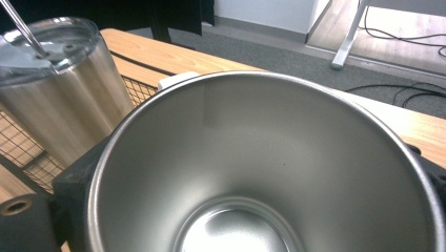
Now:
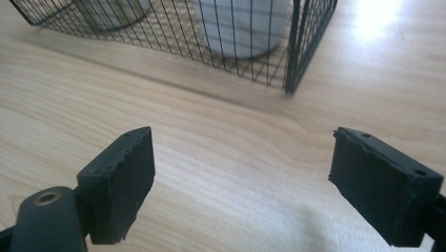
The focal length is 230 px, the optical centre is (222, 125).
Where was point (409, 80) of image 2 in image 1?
out of view
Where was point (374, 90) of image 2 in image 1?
out of view
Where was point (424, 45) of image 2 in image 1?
out of view
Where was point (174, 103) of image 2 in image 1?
out of view
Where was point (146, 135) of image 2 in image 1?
on the gripper
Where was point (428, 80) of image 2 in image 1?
out of view
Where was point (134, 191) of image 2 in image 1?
on the gripper
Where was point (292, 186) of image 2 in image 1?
out of view
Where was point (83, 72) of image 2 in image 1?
out of view
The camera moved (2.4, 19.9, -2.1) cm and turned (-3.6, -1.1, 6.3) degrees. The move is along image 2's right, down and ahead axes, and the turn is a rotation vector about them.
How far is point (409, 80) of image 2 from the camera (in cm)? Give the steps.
Match in image 1: out of view, so can't triangulate
Estimated depth ≈ 17.7 cm
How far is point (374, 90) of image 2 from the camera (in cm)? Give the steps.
Match in image 1: out of view, so can't triangulate
Estimated depth ≈ 17.6 cm
